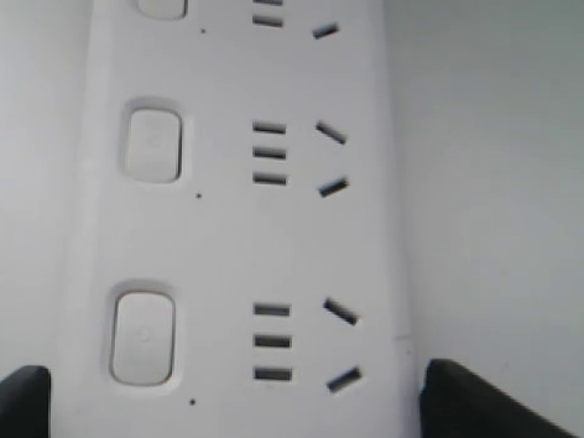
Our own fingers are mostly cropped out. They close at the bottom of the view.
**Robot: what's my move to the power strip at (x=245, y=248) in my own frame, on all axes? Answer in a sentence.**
To bring the fingertips to the power strip at (x=245, y=248), the gripper must move 0.1 cm to the right, 3.2 cm up and 1.8 cm forward.

